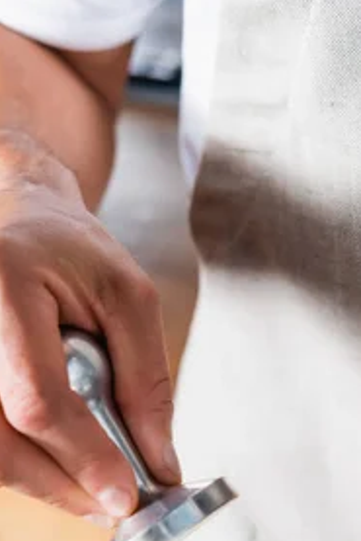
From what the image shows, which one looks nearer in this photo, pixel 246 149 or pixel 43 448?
pixel 43 448

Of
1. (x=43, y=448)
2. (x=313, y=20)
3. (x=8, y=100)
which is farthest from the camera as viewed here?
(x=8, y=100)

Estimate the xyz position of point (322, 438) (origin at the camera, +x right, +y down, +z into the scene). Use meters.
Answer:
(0.10, 0.12, 0.87)

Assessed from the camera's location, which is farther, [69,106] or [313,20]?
[69,106]

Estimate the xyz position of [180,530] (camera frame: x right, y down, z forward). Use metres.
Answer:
(0.00, 0.13, 0.62)

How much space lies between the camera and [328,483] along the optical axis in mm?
874

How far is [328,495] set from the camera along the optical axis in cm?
88

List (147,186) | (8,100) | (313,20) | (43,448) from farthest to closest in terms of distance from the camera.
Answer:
1. (147,186)
2. (8,100)
3. (313,20)
4. (43,448)

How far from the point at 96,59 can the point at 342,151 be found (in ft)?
1.06

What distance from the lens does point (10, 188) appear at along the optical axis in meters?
0.77

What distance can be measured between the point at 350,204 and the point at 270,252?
0.27 ft

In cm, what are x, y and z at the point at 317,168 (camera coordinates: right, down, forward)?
(9, -6, 81)

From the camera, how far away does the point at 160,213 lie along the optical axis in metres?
1.66

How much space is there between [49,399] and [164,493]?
9 cm

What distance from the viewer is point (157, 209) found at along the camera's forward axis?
167cm

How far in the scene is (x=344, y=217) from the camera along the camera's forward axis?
811mm

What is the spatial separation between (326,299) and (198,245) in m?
0.12

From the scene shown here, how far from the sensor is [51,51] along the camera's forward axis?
3.36ft

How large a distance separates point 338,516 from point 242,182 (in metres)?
0.24

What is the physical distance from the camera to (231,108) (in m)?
0.85

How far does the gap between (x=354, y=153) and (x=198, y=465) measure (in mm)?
292

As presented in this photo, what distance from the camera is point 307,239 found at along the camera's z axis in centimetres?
84

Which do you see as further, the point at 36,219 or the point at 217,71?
the point at 217,71
